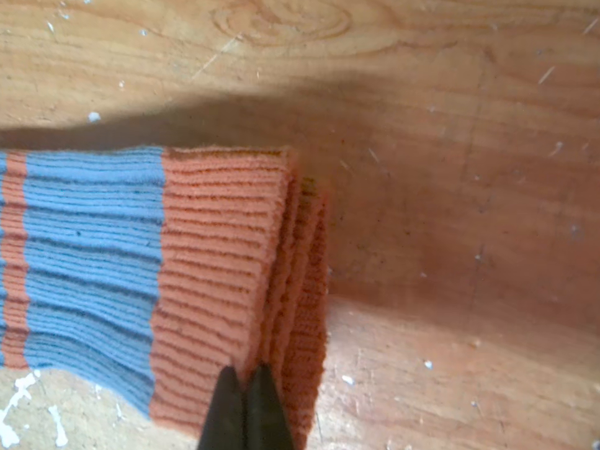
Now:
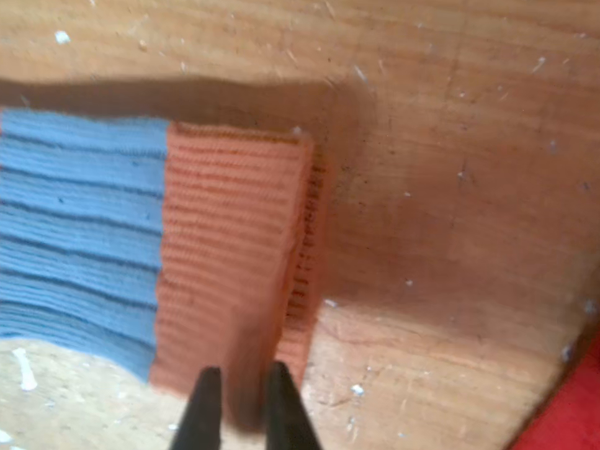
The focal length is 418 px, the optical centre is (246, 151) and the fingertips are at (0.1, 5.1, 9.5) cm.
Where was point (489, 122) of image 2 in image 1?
[506, 205]
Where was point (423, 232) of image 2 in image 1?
[441, 314]
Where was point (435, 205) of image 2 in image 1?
[452, 287]
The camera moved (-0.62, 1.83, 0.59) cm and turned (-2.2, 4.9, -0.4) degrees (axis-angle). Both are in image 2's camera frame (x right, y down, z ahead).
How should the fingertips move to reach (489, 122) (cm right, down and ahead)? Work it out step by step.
In image 1: (506, 205)
Lens distortion: small, but non-square pixels can throw off triangulation
Depth by eye ~ 12.2 cm
Right of the camera = (x - centre x) * depth / focal length = (489 - 246) * 12.2 / 418 = 7.1 cm
Down from the camera = (y - centre y) * depth / focal length = (122 - 151) * 12.2 / 418 = -0.8 cm
Offset = (right, down, depth) - fingertips = (7.1, -0.8, 12.2) - (0.1, 5.1, 9.5) = (7.0, -5.9, 2.7) cm
Would the fingertips close on that exact spot? no
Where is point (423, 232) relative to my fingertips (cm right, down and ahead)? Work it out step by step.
In image 1: (441, 314)
Lens distortion: small, but non-square pixels can throw off triangulation
Depth by eye ~ 12.7 cm
Right of the camera ~ 5.4 cm
Down from the camera ~ 2.3 cm
Offset = (right, down, depth) - fingertips = (5.4, 2.3, 12.7) - (0.1, 5.1, 9.5) = (5.3, -2.8, 3.2) cm
Would the fingertips close on that exact spot? no
